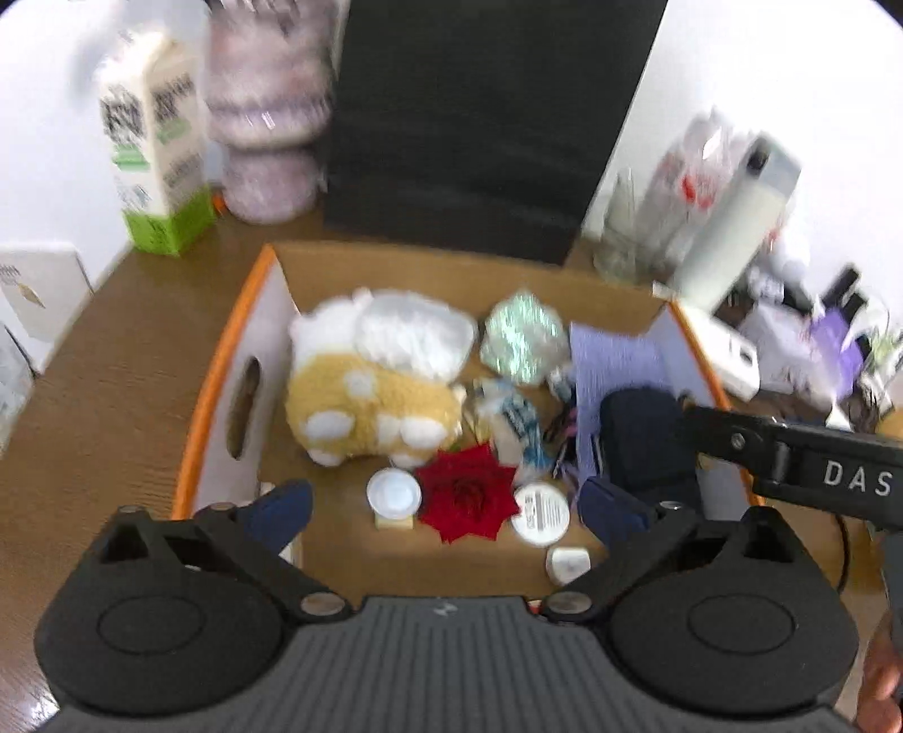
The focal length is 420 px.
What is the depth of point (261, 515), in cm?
10.4
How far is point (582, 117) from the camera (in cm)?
30.2
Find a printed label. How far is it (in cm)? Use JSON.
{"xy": [541, 513], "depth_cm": 25.2}
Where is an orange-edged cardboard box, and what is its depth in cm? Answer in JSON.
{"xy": [225, 361], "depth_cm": 21.0}
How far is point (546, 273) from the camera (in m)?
0.308
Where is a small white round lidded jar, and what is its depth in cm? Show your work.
Position in the image: (393, 494)
Opposite edges: (366, 498), (421, 498)
Span in pixels = 421 - 366 = 55 px
Actual span ≈ 3.1 cm
Depth = focal length × actual span / span in pixels = 420 × 3.1 / 55 = 23.7 cm
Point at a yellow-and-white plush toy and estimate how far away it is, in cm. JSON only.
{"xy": [367, 406], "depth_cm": 22.9}
